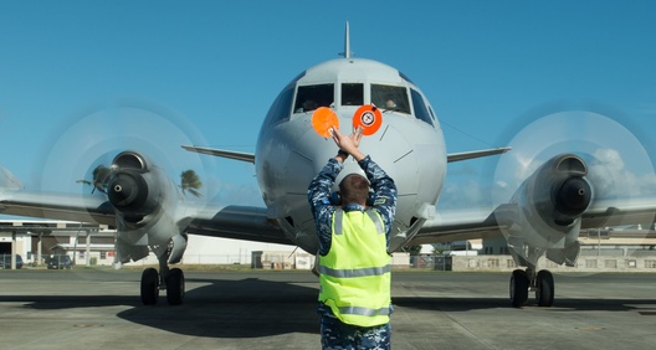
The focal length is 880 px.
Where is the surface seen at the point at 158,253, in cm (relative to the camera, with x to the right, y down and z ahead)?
(-323, 150, 1684)

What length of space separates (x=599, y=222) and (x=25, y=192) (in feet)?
38.3

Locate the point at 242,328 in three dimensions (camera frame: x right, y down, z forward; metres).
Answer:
(-1.32, 2.38, 13.71)

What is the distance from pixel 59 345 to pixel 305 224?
355cm

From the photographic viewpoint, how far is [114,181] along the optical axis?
623 inches

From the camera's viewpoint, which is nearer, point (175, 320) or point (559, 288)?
point (175, 320)

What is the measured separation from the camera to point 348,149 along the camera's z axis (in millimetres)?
5853

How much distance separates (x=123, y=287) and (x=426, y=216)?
20037 millimetres

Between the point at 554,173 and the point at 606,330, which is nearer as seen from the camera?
the point at 606,330

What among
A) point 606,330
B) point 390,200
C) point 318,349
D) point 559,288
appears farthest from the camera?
point 559,288

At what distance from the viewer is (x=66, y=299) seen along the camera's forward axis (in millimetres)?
21193

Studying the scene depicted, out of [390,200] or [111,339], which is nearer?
[390,200]

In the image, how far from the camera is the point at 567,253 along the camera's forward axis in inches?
670

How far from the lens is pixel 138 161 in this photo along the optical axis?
54.6 ft

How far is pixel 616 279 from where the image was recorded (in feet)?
140

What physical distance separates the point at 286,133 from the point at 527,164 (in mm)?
6132

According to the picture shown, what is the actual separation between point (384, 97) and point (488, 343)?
395 cm

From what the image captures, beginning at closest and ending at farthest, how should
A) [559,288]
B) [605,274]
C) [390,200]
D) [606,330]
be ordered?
[390,200], [606,330], [559,288], [605,274]

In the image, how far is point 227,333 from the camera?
42.7 ft

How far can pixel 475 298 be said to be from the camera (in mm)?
23417

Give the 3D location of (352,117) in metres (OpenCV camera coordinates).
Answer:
(0.35, -0.82, 12.50)

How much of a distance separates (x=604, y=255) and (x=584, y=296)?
48585mm

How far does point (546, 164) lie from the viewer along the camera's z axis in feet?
54.2
